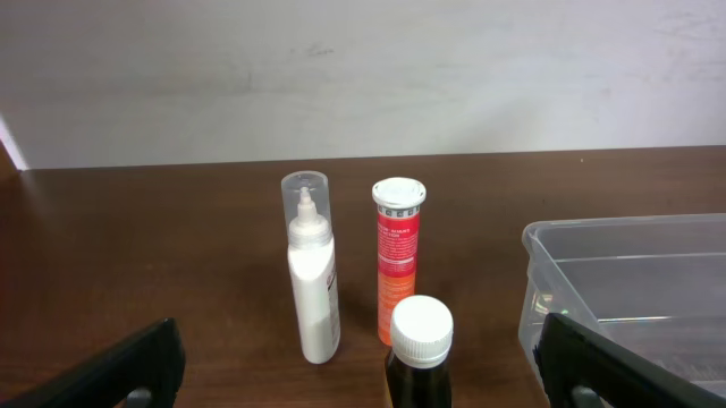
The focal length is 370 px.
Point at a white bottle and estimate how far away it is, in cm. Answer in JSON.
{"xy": [311, 254], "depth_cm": 24.2}
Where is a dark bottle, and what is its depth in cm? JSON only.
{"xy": [422, 322], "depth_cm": 17.5}
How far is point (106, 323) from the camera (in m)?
0.33
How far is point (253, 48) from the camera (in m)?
0.54
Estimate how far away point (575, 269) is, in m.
0.28
